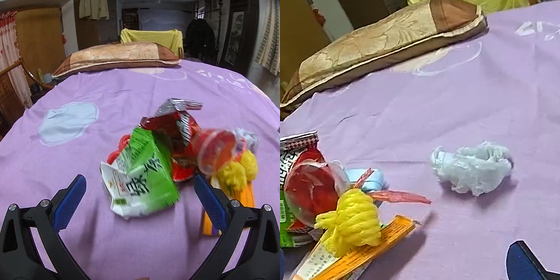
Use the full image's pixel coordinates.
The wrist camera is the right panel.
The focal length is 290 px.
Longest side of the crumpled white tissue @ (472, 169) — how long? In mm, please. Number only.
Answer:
63
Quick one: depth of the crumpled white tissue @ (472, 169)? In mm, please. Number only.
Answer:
206
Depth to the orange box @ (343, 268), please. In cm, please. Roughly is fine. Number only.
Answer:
18
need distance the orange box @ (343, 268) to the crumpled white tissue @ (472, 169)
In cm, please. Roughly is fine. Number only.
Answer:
11
